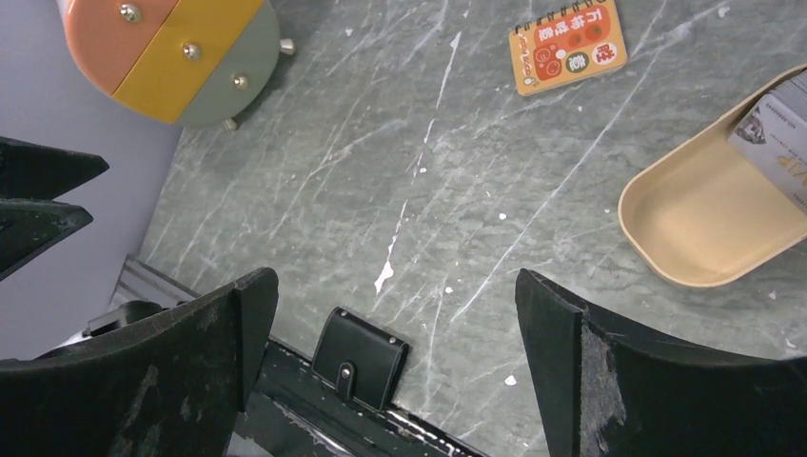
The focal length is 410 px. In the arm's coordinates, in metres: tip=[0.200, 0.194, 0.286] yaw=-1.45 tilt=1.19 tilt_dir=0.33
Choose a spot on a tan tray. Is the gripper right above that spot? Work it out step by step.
Tan tray: at (710, 221)
Spot straight below the gripper: (546, 314)
Offset right in the picture ≈ 0.139 m
Offset up in the picture ≈ 0.071 m
Picture right, in the arm's axes = (cos(yaw), sin(yaw)) = (cos(-1.45), sin(-1.45)) = (0.121, -0.993)
Picture up, in the arm's axes = (-sin(yaw), cos(yaw)) = (0.993, 0.121)
Move = offset right · picture right + offset up · picture up = 0.139 · (0.121, -0.993) + 0.071 · (0.993, 0.121) = (0.087, -0.129) m
New position = tip + move = (0.200, 0.194) + (0.087, -0.129) = (0.287, 0.065) m
Distance to move = √(0.087² + (-0.129)²) = 0.156 m
Lined up (within 0.02 m)? 0.156 ≥ 0.02, so no
